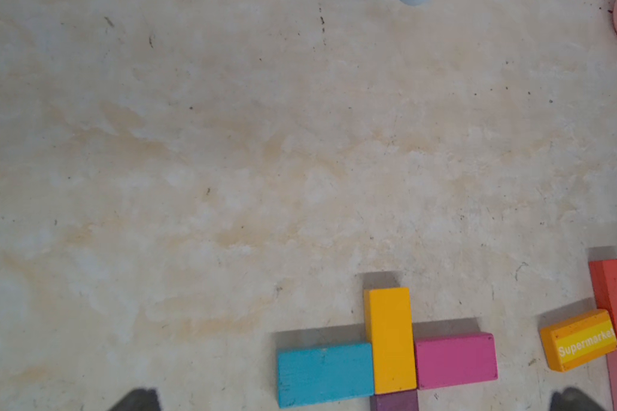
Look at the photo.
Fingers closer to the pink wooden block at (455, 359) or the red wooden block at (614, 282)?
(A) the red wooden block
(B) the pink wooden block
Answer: (B) the pink wooden block
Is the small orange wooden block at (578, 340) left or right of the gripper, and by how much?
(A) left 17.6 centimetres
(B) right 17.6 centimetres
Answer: (B) right 17.6 centimetres
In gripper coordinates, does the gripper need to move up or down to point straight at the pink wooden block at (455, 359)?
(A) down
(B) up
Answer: (A) down
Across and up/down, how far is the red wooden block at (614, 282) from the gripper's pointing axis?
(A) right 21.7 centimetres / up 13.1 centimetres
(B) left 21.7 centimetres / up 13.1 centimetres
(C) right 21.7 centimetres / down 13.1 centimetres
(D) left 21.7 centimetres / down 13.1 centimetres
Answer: (C) right 21.7 centimetres / down 13.1 centimetres
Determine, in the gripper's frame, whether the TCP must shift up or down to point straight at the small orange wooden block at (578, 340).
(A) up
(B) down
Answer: (B) down
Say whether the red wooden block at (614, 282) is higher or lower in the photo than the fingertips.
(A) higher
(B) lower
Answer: (A) higher
